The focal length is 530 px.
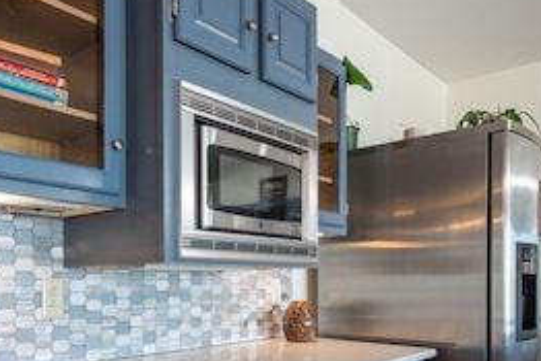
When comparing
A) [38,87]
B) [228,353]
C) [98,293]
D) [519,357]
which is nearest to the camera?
[38,87]

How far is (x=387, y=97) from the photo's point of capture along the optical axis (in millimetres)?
3648

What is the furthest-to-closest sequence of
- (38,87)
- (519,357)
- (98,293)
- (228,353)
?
(519,357)
(228,353)
(98,293)
(38,87)

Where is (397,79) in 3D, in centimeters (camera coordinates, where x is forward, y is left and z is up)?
(382, -75, 60)

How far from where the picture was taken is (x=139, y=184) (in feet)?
4.67

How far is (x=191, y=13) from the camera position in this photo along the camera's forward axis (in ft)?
5.05

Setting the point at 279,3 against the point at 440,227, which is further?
the point at 440,227

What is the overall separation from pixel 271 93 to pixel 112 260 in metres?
0.79

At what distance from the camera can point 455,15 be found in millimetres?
3463

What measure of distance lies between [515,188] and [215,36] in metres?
1.44

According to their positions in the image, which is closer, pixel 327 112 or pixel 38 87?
pixel 38 87

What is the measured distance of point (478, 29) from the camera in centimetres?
366

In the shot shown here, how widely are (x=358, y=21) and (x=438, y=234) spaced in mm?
1518

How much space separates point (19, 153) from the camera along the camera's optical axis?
1214 mm

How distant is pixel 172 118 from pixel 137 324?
0.72 m

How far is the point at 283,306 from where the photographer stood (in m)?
2.47

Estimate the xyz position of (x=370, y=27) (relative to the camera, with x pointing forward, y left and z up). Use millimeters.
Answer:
(3539, -530, 857)

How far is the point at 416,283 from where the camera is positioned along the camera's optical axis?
241 centimetres

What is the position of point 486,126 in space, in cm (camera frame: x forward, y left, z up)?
(241, -81, 18)

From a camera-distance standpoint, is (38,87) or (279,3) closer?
(38,87)

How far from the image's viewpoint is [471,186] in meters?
2.38

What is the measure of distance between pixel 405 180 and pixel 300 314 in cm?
75

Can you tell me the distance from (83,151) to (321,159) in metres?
1.24
